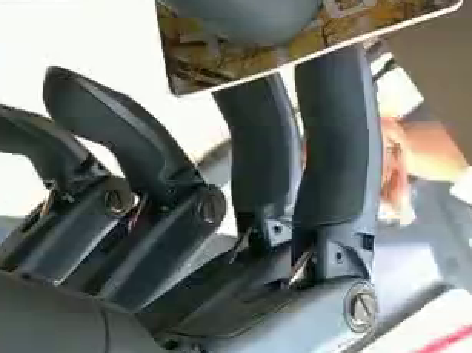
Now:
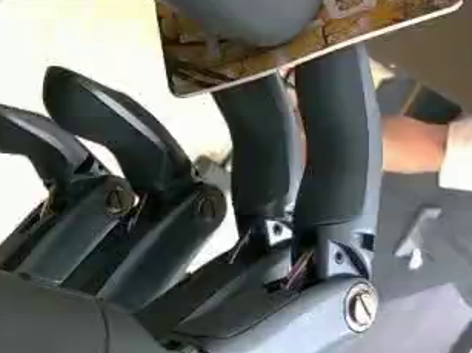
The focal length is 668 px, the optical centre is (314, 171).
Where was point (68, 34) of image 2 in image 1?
[132, 22]
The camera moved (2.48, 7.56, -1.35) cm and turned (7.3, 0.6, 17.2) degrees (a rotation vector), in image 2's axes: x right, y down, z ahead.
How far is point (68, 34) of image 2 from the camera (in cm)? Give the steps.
In image 1: (132, 22)
Lens distortion: small
Corrected for the turn = (132, 22) rotated by (-7.3, -0.6, -17.2) degrees = (104, 168)
Parallax in y = 168 − 34 = 134 px
Pixels from centre = 168 − 171 = -3 px
Depth = (focal length × move down − pixels from centre × move ahead) / parallax = (668 × 7.56 − (-3) × (-1.35)) / 134 = (5050.08 − 4.05) / 134 = 5046.03 / 134 = 37.7 cm
